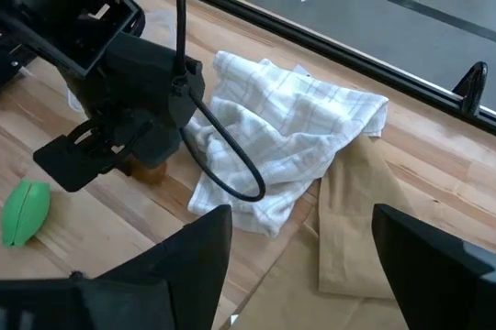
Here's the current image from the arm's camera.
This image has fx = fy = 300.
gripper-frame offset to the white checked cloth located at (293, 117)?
Right 1.1cm / down 3.0cm / forward 32.5cm
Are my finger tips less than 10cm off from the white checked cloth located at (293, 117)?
Nope
